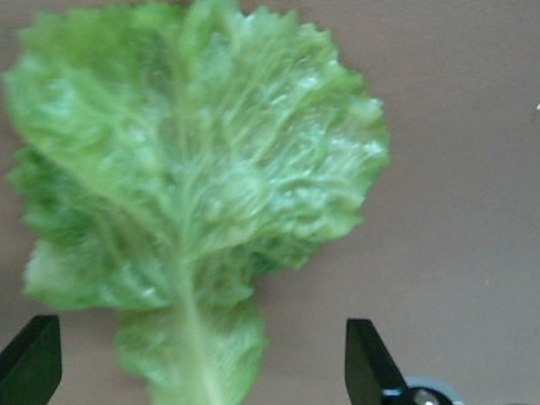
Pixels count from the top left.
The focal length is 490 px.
Q: you're the gripper. is the lettuce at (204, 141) less than 4 cm from your fingertips? True or false?
A: False
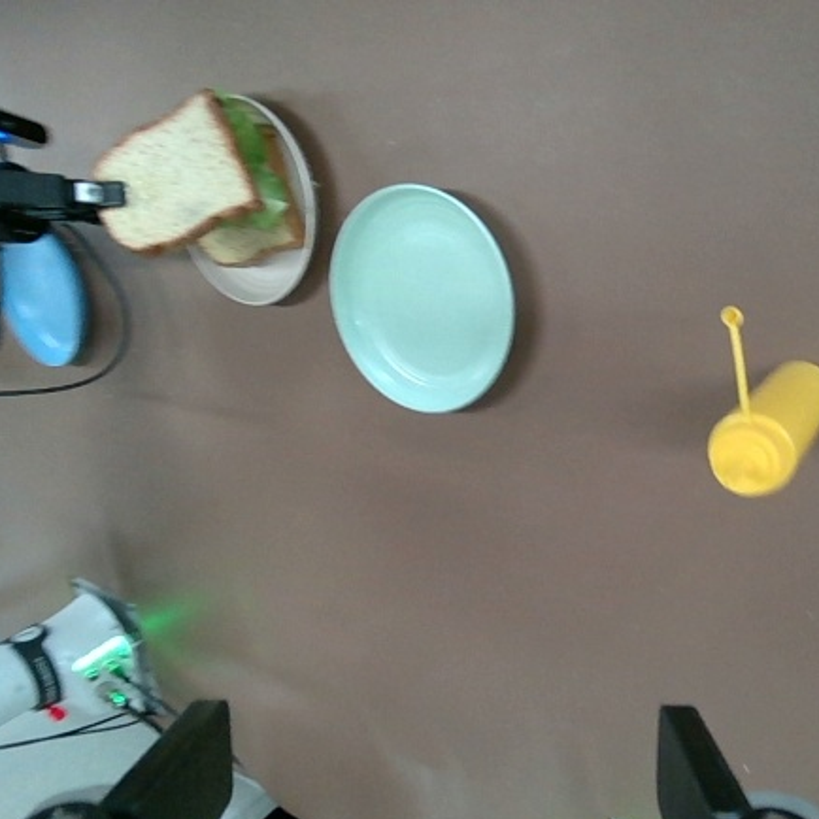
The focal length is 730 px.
Q: you're the gripper. is the yellow squeeze bottle less than 20 cm from your fingertips? True or false?
A: False
